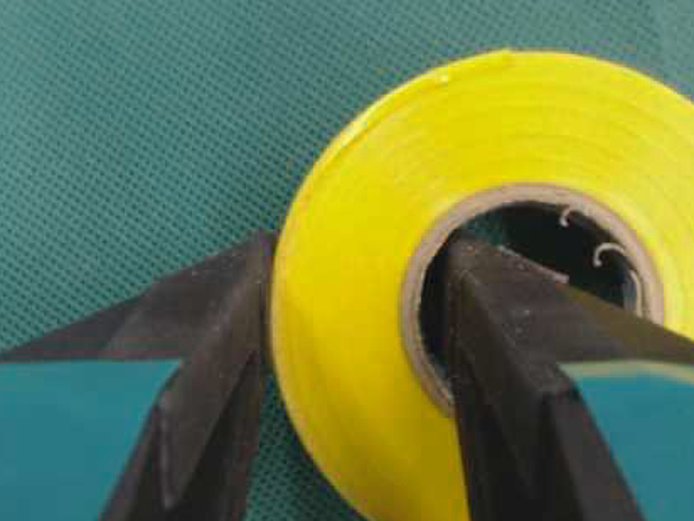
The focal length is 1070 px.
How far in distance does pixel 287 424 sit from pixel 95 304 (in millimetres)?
36

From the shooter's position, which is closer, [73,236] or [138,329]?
[138,329]

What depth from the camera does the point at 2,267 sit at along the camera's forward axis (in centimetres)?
17.4

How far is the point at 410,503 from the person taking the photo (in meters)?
0.143

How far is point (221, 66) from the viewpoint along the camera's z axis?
17.1 cm

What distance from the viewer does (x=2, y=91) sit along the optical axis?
17.4 cm

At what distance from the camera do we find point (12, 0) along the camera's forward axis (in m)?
0.174

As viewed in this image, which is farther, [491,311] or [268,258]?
[268,258]

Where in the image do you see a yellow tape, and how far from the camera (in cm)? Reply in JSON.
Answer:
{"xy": [543, 147], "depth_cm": 14.0}

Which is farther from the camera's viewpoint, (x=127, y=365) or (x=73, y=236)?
(x=73, y=236)

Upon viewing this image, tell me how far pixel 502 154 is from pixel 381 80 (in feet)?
0.117

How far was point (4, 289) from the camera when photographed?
0.174 metres

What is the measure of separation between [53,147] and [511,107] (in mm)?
77

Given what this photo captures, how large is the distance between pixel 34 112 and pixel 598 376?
113mm

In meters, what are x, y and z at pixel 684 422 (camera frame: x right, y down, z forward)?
(0.027, 0.013, 0.088)

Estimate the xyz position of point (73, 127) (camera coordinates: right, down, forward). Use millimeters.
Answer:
(-45, -22, 173)

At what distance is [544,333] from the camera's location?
11.2 centimetres

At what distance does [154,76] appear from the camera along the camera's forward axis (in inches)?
6.79
